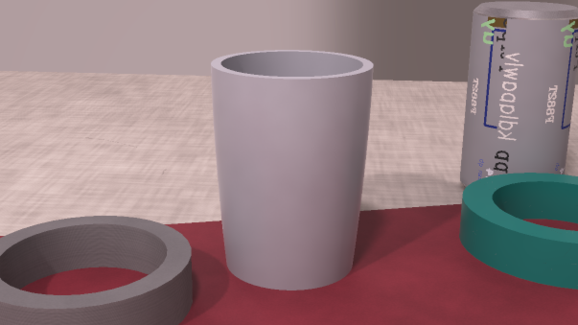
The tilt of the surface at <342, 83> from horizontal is 89 degrees.
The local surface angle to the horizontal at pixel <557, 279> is 90 degrees.
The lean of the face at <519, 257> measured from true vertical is 0 degrees.
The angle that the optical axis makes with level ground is 18 degrees.
